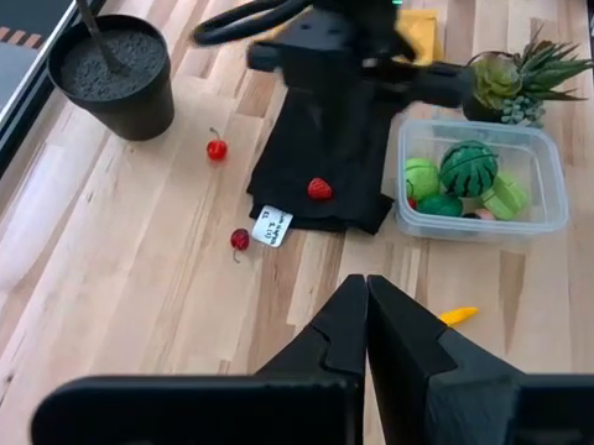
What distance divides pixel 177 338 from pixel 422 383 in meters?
0.40

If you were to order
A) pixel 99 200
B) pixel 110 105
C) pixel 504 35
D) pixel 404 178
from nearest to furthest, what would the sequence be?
pixel 404 178
pixel 110 105
pixel 99 200
pixel 504 35

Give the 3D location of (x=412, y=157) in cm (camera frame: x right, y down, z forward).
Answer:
(13.6, -7.7, 46.1)

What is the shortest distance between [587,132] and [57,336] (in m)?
0.69

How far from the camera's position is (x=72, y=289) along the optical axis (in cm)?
44.6

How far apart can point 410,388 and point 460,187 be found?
0.39m

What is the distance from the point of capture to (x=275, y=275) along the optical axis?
447 millimetres

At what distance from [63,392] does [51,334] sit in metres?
0.46

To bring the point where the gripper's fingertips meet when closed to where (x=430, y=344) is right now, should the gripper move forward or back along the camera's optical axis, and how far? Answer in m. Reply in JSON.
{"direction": "back", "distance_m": 0.043}

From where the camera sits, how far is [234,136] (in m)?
0.52

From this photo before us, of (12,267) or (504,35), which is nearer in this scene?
(12,267)

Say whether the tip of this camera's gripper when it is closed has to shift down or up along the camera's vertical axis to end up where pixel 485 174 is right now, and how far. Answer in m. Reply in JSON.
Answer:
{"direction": "up", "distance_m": 0.070}

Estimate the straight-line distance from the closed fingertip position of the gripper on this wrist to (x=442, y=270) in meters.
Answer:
0.37

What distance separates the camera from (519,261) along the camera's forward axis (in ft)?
1.47

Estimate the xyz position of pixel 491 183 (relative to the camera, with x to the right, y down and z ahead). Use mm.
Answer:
(209, -42, 411)

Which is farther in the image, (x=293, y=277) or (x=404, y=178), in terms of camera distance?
(x=293, y=277)

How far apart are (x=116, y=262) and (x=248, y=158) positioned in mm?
190

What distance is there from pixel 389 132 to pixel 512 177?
0.16 metres

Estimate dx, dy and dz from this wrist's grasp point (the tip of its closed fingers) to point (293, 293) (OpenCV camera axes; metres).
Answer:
(-0.023, 0.057, 0.331)

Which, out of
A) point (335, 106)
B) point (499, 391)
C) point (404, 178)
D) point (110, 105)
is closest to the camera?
point (499, 391)

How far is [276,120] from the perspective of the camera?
527mm

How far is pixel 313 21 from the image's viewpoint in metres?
0.28

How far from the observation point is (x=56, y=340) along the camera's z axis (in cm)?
42.6

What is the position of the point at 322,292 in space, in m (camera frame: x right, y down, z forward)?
(0.029, 0.076, 0.438)

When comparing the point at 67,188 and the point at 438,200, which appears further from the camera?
the point at 67,188

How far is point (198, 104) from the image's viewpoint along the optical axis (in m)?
0.54

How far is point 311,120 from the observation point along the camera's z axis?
0.52 m
